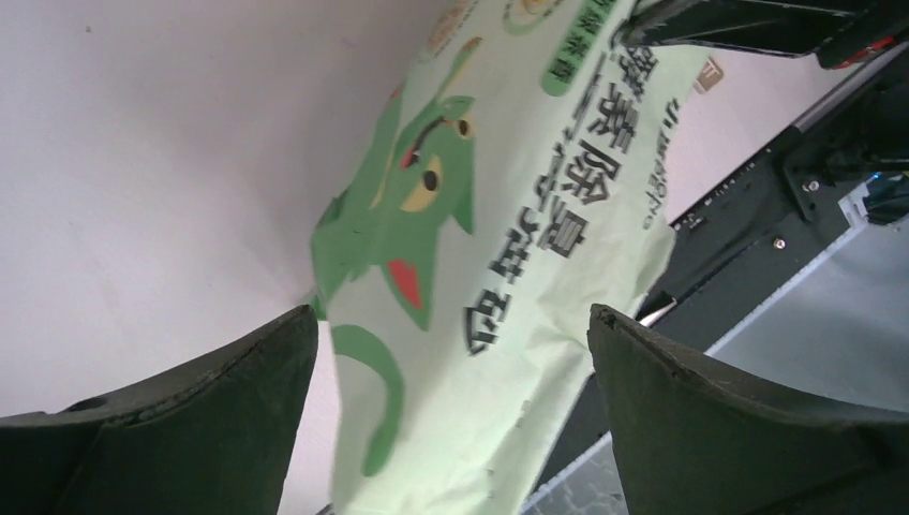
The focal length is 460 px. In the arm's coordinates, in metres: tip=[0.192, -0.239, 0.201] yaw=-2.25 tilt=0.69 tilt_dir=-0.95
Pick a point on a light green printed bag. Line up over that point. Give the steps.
Light green printed bag: at (493, 227)
Going straight down, the gripper lands at: (438, 293)
Gap right in the picture ≈ 0.020 m
Gap up in the picture ≈ 0.025 m
Picture right, in the arm's axes = (cos(yaw), sin(yaw)) = (cos(-2.25), sin(-2.25)) = (-0.628, -0.778)
Picture up, in the arm's axes = (-sin(yaw), cos(yaw)) = (0.778, -0.628)
Move = gap right × picture right + gap up × picture up = 0.020 × (-0.628, -0.778) + 0.025 × (0.778, -0.628) = (0.007, -0.031) m
Goal = tip + move = (0.192, -0.239) + (0.007, -0.031) = (0.199, -0.270) m
Length of the move = √(0.007² + (-0.031)²) = 0.032 m
Lined up to begin with (within 0.02 m)? 0.032 ≥ 0.02, so no
